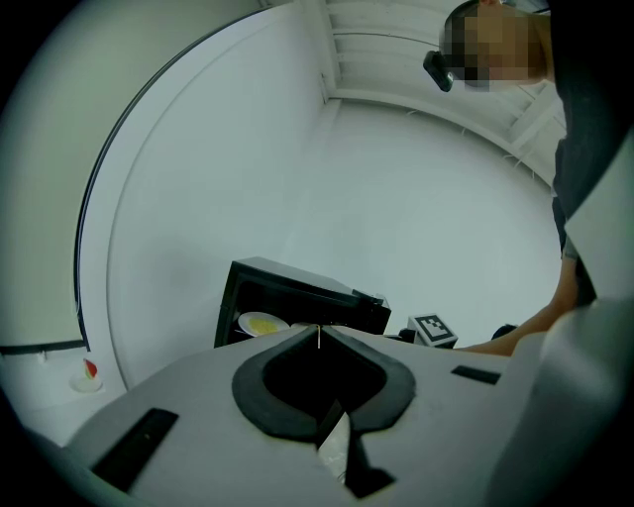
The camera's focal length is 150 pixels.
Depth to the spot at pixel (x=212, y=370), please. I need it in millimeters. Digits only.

48

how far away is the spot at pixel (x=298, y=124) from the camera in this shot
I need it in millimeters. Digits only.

930

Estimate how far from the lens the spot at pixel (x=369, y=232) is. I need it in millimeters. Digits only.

1028

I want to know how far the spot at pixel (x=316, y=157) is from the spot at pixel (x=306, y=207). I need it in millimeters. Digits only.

461

